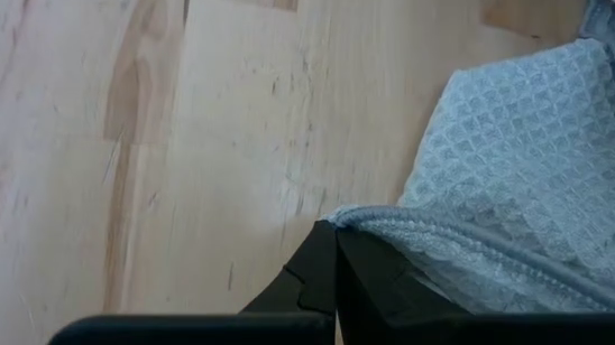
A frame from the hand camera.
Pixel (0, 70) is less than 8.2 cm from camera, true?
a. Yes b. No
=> b
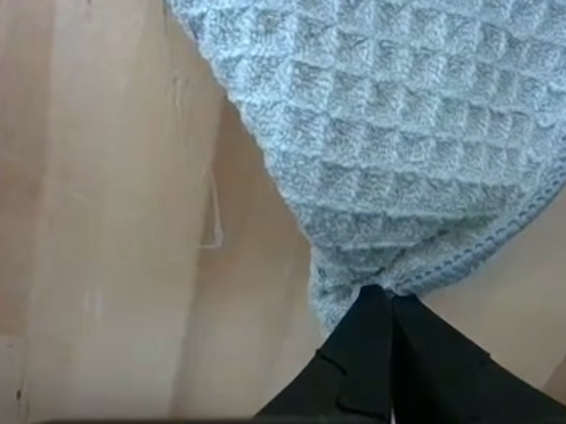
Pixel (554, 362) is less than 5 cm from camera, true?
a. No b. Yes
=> a
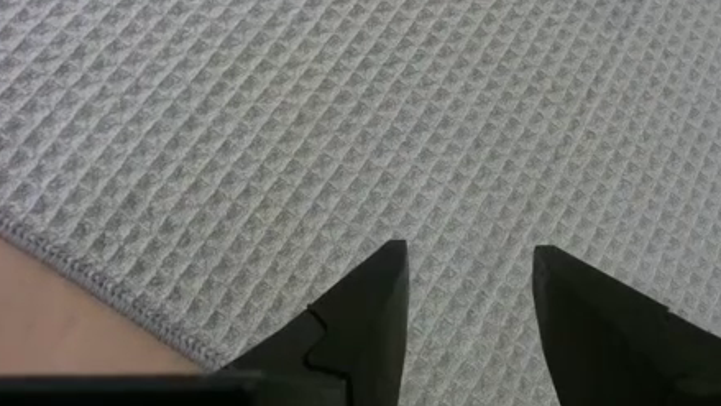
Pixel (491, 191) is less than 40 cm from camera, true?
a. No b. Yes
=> b
